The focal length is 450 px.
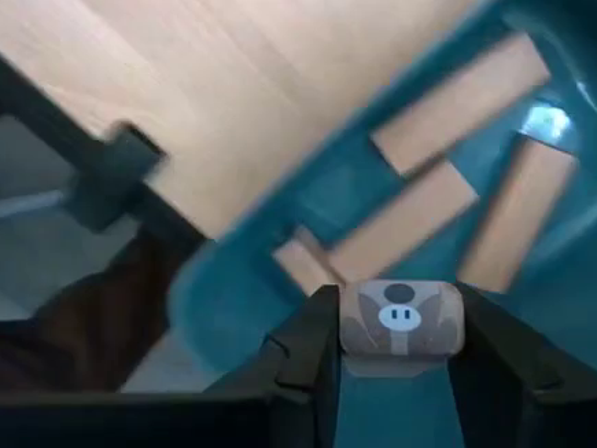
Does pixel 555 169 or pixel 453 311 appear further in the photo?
pixel 555 169

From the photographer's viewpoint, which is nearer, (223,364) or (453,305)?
(453,305)

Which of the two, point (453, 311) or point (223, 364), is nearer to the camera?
point (453, 311)

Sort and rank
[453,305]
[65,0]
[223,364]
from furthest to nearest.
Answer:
[65,0]
[223,364]
[453,305]

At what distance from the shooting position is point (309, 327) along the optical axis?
79mm

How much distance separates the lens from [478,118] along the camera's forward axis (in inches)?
7.02

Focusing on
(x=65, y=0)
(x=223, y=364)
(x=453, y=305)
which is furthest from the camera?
(x=65, y=0)

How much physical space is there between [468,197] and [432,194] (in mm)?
16

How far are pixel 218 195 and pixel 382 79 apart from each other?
0.313 ft

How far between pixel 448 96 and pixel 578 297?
4.22 inches

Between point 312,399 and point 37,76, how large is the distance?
209 mm

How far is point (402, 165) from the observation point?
0.190 meters

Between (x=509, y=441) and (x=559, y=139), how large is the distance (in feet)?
0.562

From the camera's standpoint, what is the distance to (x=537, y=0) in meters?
0.168

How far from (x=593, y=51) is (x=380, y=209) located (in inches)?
4.42

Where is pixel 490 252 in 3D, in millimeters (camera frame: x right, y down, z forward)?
(92, 13, 203)

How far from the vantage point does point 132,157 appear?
0.215 metres

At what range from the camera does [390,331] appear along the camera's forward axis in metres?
0.078

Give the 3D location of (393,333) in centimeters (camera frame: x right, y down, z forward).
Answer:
(1.7, 2.0, 7.8)

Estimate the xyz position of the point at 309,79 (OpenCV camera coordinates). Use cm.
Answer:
(0.5, -6.4, 19.7)

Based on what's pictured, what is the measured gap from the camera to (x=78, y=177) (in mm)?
221

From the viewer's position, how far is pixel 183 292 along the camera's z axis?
16.2cm

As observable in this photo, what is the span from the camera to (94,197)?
0.729 feet
